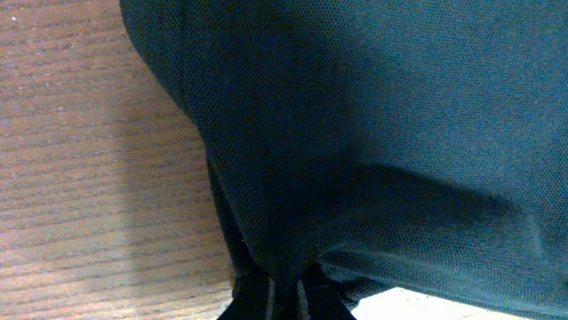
the point at (286, 29) depth (from camera) (centimeters):
9.0
the point at (440, 63) z-depth (centimeters):
9.6
distance from camera to the point at (153, 62) (centimeters):
8.6
the point at (286, 29) ↔ the point at (323, 158) distance (centimeters):
4.3
camera range to the point at (323, 158) (centimeters):
9.7
the point at (109, 257) distance from lens (centimeters):
9.6
the point at (503, 216) z distance from camera (centimeters):
10.4
